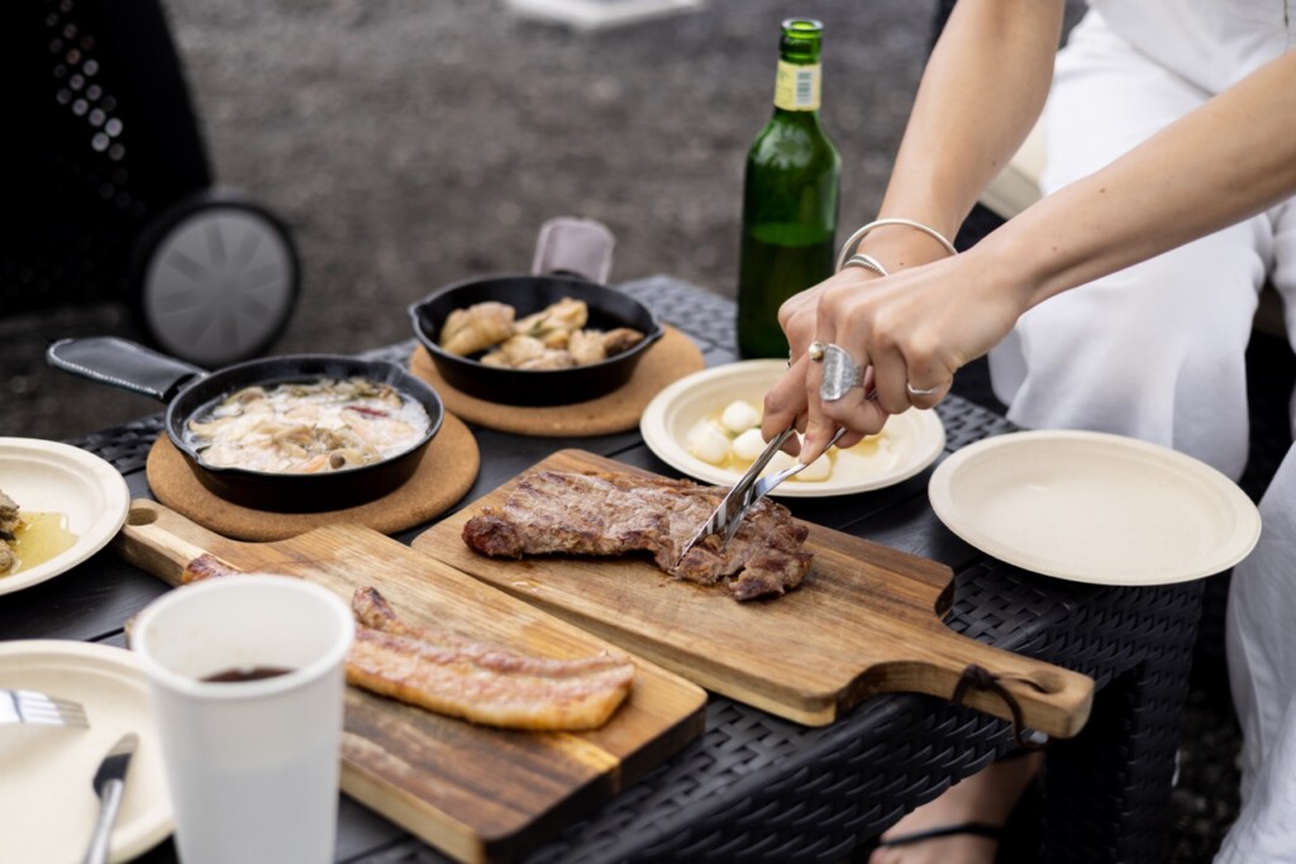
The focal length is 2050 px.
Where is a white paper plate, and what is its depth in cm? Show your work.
Position in the image: (1094, 506)
Endpoints: (928, 486), (1257, 530)
Apparent size = sqrt((1257 - 928)^2 + (530 - 486)^2) = 332 px
Real size: about 19.0 cm
Depth = focal length * real size / apparent size = 2050 * 19.0 / 332 = 117.3 cm
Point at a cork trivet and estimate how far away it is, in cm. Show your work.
Position in the image: (376, 515)
Endpoints: (158, 499), (475, 478)
Apparent size = sqrt((475 - 158)^2 + (499 - 478)^2) = 318 px
Real size: about 18.0 cm
Depth = focal length * real size / apparent size = 2050 * 18.0 / 318 = 116.0 cm
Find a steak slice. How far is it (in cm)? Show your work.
Position in the image: (644, 528)
Endpoints: (481, 509), (813, 555)
Apparent size = sqrt((813 - 481)^2 + (555 - 509)^2) = 335 px
Real size: about 17.7 cm
Depth = focal length * real size / apparent size = 2050 * 17.7 / 335 = 108.3 cm
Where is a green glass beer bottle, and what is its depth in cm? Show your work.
Position in the image: (787, 197)
Endpoints: (766, 356), (810, 20)
Apparent size = sqrt((810 - 766)^2 + (356 - 20)^2) = 339 px
Real size: about 22.2 cm
Depth = focal length * real size / apparent size = 2050 * 22.2 / 339 = 134.2 cm
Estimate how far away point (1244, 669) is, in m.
1.273
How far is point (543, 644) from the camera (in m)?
1.012
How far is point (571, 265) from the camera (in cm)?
141.3
